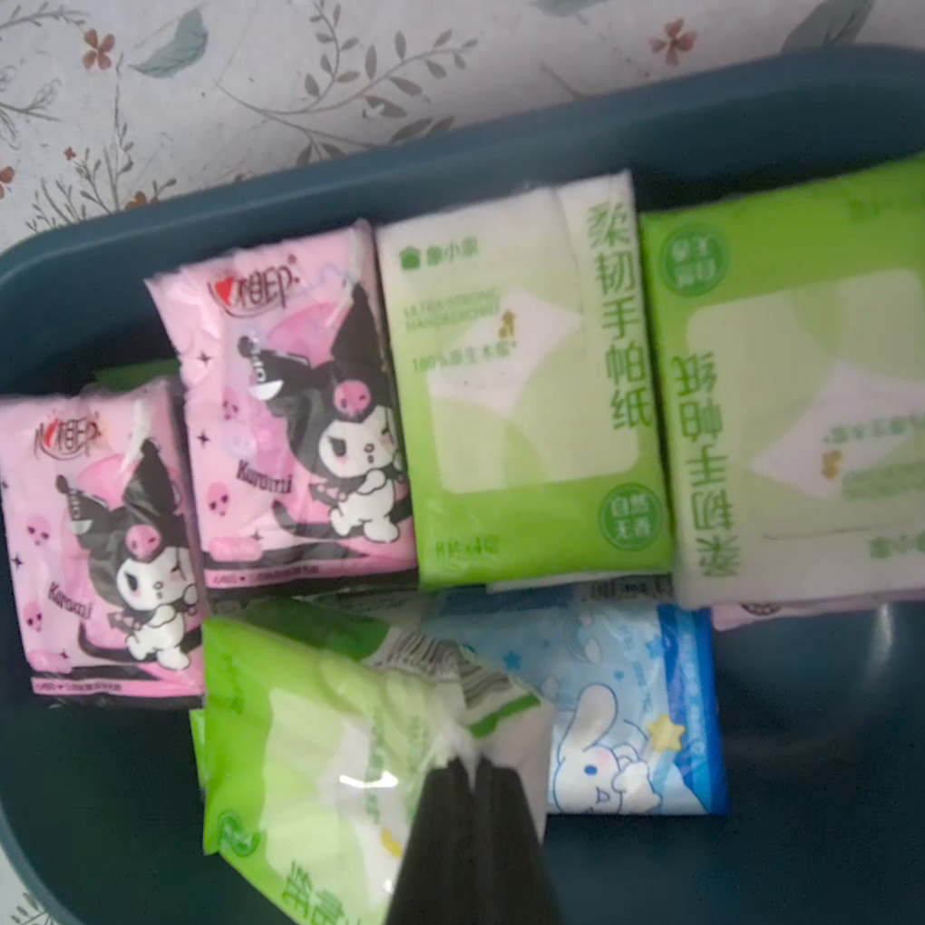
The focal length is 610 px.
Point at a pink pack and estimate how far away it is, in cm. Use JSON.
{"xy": [89, 454], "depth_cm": 13.9}
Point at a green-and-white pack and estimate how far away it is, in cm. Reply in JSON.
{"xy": [802, 284], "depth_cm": 11.1}
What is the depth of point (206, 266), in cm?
13.3
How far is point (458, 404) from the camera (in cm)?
12.3
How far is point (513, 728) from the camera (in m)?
0.095
